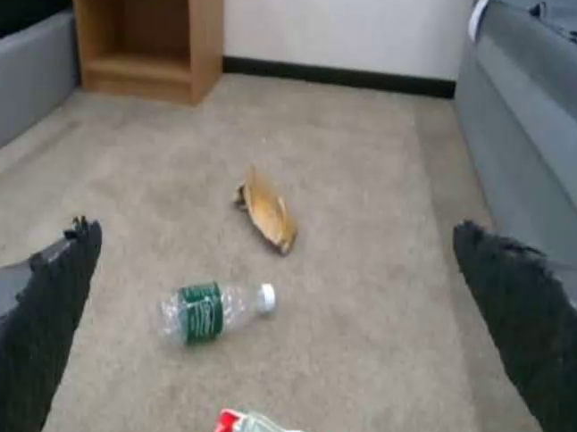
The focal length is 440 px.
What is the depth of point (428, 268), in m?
0.804
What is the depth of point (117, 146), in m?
1.155
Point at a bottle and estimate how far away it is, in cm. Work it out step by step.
Position in the image: (203, 311)
Opposite edges: (160, 320), (275, 301)
Size in the image = √((275 - 160)² + (320 - 301)²) = 117 px
Real size ≈ 18.0 cm
Depth = focal length · real size / size in the image = 440 · 18.0 / 117 = 67.7 cm
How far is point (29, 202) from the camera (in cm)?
93.3
